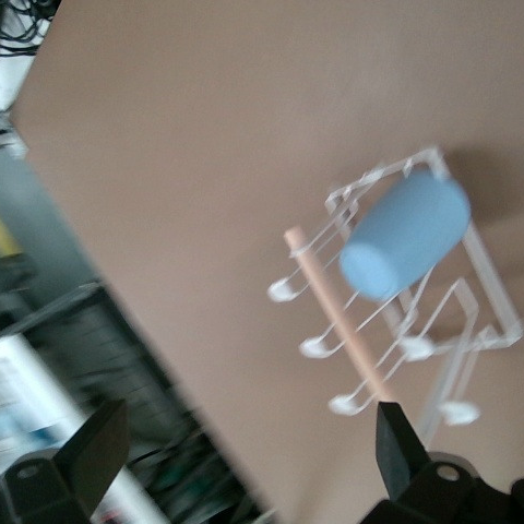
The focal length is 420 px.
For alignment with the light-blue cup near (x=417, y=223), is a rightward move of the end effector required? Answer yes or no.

Yes

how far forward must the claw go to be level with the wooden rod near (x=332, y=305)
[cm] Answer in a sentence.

Measured along the approach axis, the fingertips are short of the wooden rod near (x=332, y=305) by 18.4 centimeters.

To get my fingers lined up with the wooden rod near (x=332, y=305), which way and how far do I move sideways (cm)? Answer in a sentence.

The left/right displacement of the wooden rod near (x=332, y=305) relative to the tool tip is 5.4 centimeters to the right.

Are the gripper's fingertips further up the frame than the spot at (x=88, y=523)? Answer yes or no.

Yes.

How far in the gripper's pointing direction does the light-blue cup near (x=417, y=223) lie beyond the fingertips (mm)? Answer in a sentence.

Only counting the approach direction, the light-blue cup near (x=417, y=223) is forward of the fingertip plane by 174 millimeters.

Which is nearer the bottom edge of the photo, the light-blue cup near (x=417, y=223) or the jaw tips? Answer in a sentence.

The jaw tips are nearer the bottom of the photo than the light-blue cup near (x=417, y=223).

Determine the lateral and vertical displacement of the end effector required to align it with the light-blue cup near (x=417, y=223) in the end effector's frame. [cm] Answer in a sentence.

The alignment correction needed for the light-blue cup near (x=417, y=223) in the gripper's frame is 11.9 centimeters to the right and 8.1 centimeters up.

